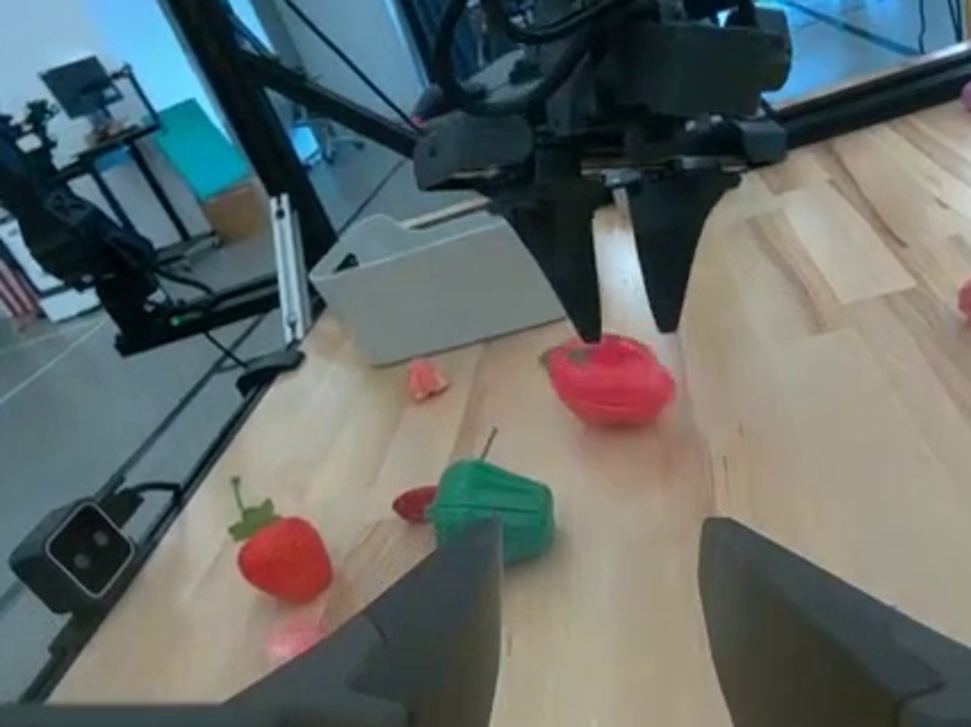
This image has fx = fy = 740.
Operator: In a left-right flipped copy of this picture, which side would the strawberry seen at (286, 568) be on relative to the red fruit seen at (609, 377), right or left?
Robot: Right
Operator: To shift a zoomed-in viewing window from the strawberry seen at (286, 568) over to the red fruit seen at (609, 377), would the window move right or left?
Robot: Right
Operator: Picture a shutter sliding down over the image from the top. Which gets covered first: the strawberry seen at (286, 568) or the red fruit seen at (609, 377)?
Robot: The red fruit
